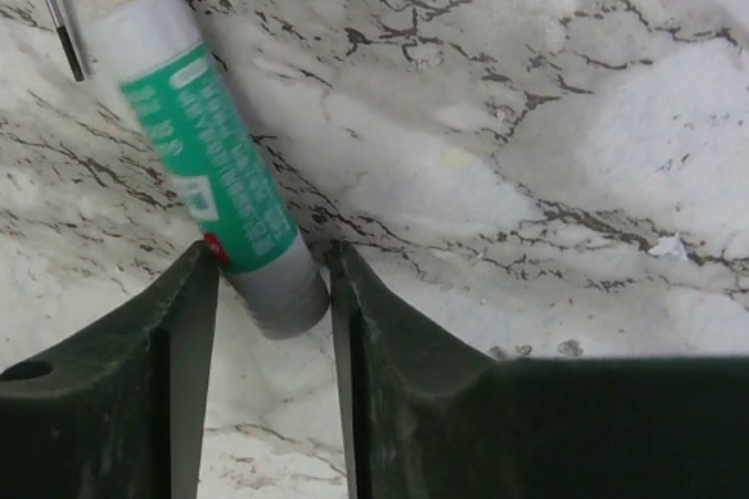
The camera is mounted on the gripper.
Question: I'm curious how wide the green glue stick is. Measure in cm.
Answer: 1.8

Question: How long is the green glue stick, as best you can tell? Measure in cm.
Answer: 8.1

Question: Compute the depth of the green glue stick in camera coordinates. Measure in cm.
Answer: 10.9

